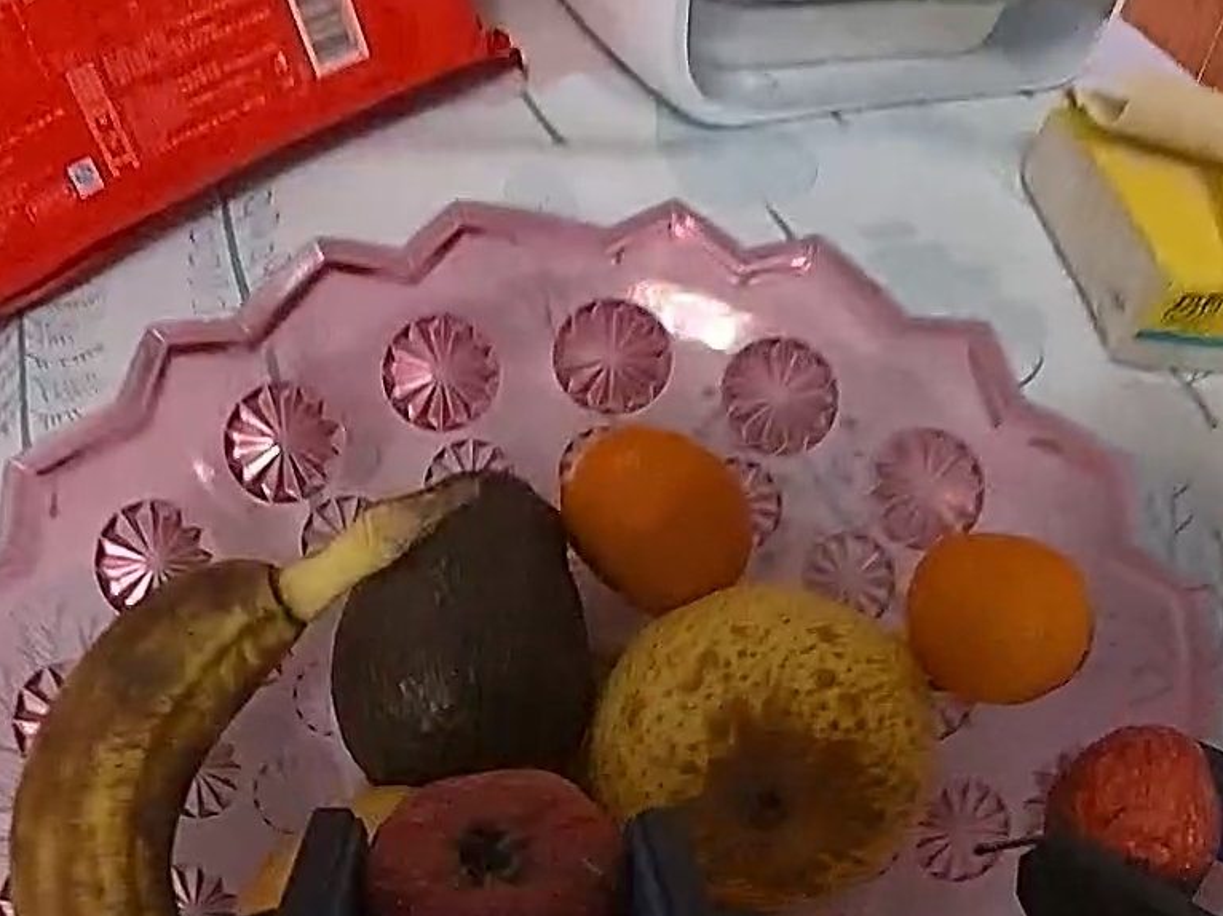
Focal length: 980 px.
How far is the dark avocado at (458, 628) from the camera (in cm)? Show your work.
Actual size ≈ 5.2 cm
Edges: (333, 637), (586, 620)
Apparent size = √((586 − 333)² + (637 − 620)²) = 254 px
Distance = focal length × actual size / apparent size = 980 × 5.2 / 254 = 20.1 cm
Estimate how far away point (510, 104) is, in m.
0.361
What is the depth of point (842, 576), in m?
0.228
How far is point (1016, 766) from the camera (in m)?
0.192
